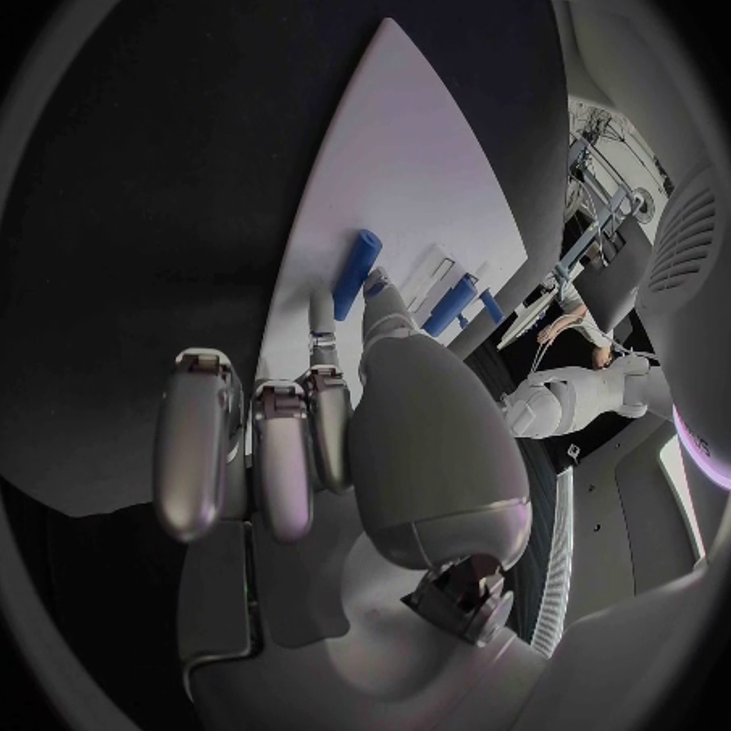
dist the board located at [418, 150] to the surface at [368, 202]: 1.4 inches
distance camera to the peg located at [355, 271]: 4.6 inches
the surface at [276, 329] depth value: 5.3 inches
